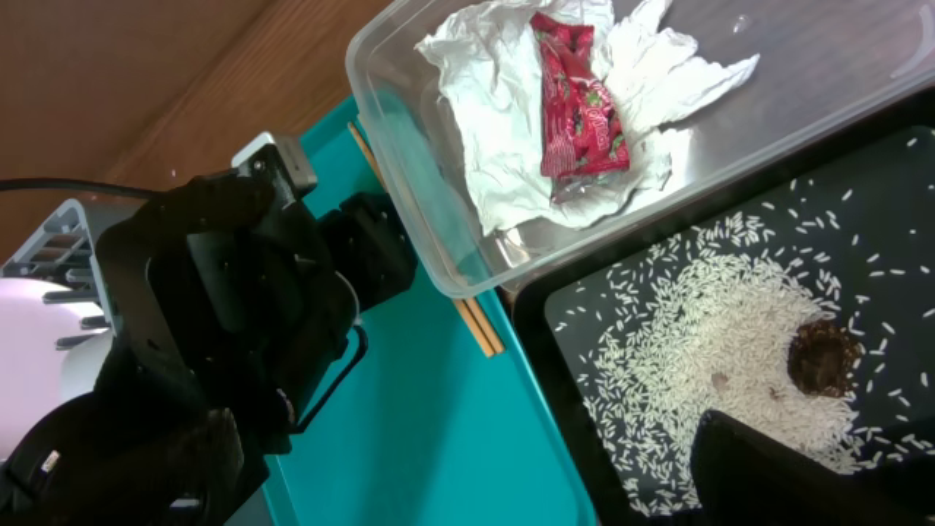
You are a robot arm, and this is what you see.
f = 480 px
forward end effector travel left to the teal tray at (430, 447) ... 0.22 metres.
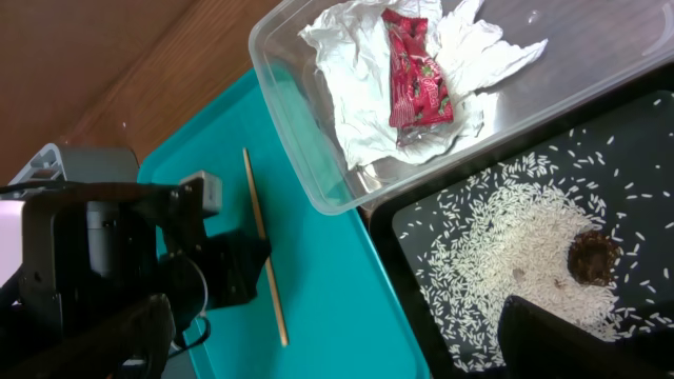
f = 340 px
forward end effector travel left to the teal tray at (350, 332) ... 0.20 metres.
